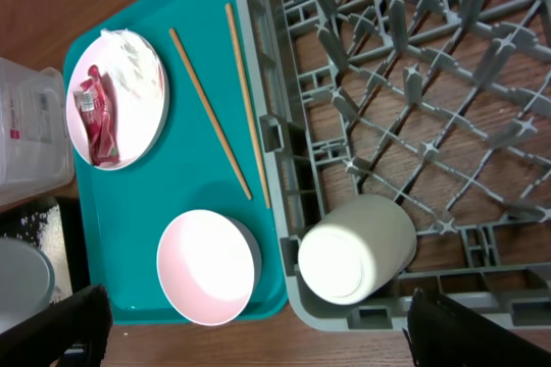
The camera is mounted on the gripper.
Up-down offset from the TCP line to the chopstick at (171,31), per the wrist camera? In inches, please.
up by 2.8 inches
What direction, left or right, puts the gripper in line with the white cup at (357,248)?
right
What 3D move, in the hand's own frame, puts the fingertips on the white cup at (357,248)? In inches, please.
right by 2.5 inches / down by 2.2 inches / forward by 4.0 inches
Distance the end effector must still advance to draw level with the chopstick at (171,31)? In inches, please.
approx. 15.3 inches
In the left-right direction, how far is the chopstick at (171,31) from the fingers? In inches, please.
left by 4.4 inches
